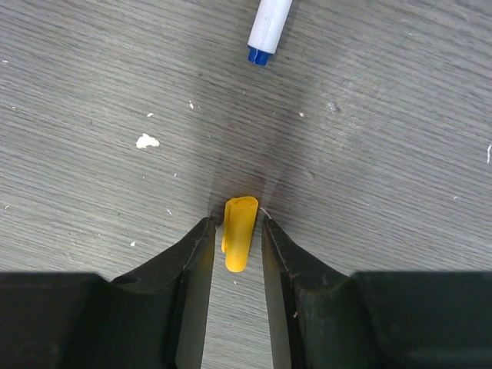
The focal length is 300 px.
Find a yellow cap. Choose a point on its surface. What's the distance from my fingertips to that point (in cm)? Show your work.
Where the fingertips would meet: pixel (237, 224), depth ≈ 14.9 cm
Yellow cap: pixel (240, 217), depth ≈ 14.0 cm
Forward = object depth − fingertip depth = 14.0 − 14.9 = -0.9 cm
Right of the fingertips ≈ 0.1 cm
Down from the fingertips ≈ -0.4 cm
Straight-line distance = √(forward² + right² + down²) = √((-0.9)² + 0.1² + (-0.4)²) = 1.0 cm
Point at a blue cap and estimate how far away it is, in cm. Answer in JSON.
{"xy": [257, 57], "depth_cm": 10.5}
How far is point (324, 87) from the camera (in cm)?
11.5
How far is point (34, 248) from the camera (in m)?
0.175
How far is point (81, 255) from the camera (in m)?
0.174
